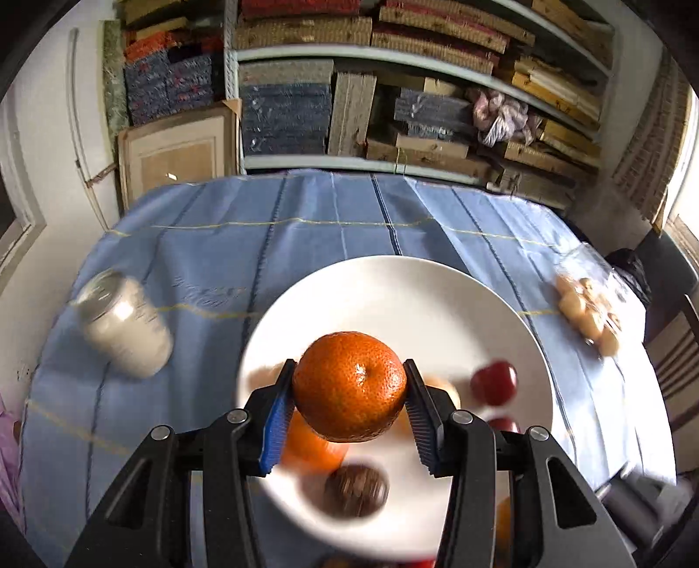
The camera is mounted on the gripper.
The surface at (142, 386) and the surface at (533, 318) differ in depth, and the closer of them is the surface at (142, 386).
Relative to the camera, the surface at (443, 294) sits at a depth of 262 mm.
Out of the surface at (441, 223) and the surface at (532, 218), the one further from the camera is the surface at (532, 218).
